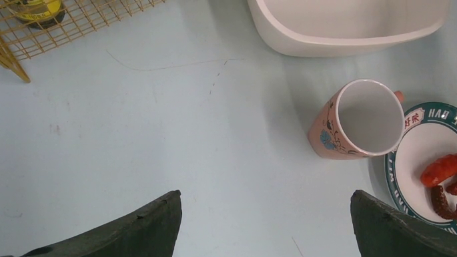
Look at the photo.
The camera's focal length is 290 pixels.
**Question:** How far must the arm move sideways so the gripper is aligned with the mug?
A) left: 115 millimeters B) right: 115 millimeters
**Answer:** B) right: 115 millimeters

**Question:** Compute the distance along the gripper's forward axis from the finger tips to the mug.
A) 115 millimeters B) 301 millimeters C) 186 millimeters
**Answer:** C) 186 millimeters

